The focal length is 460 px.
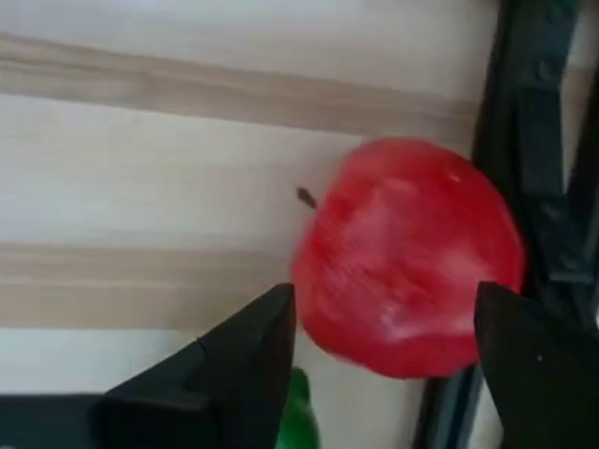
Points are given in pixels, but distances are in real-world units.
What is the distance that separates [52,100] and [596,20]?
228 millimetres

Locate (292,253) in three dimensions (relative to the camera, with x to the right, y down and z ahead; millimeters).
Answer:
(-3, 13, 204)

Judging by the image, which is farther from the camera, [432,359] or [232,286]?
[232,286]

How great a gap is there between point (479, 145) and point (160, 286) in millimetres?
150

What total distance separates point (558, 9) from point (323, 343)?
153mm

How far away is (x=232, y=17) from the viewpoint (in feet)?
0.575

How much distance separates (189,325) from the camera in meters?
0.206

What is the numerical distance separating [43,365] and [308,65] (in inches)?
6.47

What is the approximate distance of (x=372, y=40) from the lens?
18.5 cm

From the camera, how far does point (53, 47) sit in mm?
169

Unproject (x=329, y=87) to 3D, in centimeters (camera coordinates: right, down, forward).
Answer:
(1.3, -5.5, 18.7)

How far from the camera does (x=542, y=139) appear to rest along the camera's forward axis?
0.575 feet

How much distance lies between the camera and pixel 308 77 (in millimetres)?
185

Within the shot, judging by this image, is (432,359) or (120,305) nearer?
(432,359)

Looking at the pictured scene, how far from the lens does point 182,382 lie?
6.2cm

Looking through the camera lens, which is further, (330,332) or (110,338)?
(110,338)

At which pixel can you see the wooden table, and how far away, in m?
(66, 150), 0.179 m

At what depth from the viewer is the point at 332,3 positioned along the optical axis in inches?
7.04
